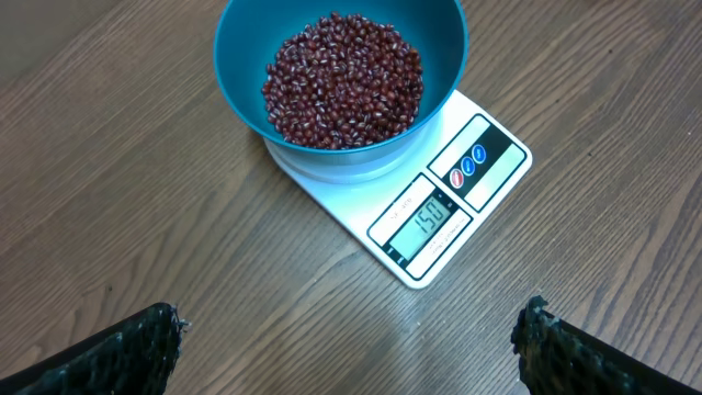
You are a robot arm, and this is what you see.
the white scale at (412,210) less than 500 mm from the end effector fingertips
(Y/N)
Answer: Y
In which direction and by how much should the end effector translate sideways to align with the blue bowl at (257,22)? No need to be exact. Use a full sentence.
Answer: With respect to the gripper tips, the lateral displacement of the blue bowl is 72 mm to the left.
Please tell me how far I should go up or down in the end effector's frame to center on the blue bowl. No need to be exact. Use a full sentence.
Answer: Viewed through the wrist-mounted camera, the blue bowl is displaced vertically from the gripper's boresight by 74 mm up.
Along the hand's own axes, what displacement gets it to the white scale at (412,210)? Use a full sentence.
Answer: It's 48 mm to the right, 59 mm down and 177 mm forward in the gripper's frame.
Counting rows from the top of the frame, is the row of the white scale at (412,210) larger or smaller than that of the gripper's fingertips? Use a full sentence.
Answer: The row number is smaller for the white scale at (412,210).
